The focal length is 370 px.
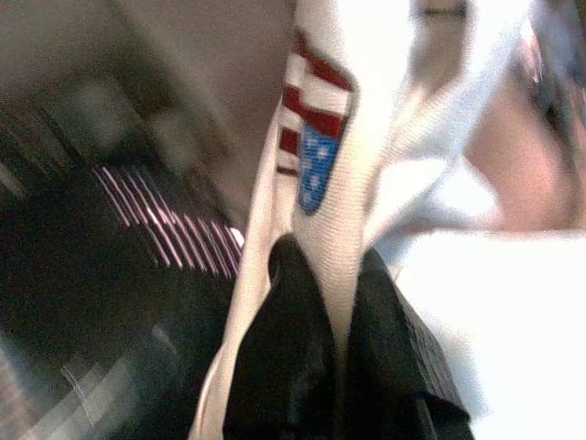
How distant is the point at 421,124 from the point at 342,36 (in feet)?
0.074

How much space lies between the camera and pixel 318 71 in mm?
70

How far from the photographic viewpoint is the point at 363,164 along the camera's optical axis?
0.215 ft

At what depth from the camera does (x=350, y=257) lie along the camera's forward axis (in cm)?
6.7

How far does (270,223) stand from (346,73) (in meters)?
0.055

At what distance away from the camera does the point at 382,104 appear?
0.213ft

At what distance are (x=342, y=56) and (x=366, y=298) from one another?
1.69 inches

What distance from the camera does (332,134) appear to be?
67mm

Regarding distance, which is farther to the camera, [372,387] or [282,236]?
[282,236]

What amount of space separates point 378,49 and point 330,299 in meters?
0.045

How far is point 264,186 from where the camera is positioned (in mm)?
123

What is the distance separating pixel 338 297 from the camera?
0.221 ft

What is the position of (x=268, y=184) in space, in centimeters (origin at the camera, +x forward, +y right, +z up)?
(12.1, -0.9, 1.1)

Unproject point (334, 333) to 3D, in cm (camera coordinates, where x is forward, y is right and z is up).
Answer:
(6.7, 0.7, -2.0)

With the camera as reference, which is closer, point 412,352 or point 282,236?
point 412,352

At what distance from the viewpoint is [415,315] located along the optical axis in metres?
0.065

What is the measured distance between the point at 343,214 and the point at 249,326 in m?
0.026

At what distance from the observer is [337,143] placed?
67 millimetres

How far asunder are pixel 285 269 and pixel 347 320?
0.047 feet

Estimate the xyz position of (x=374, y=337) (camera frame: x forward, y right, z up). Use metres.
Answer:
(0.061, 0.013, -0.019)

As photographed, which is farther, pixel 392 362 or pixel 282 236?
pixel 282 236
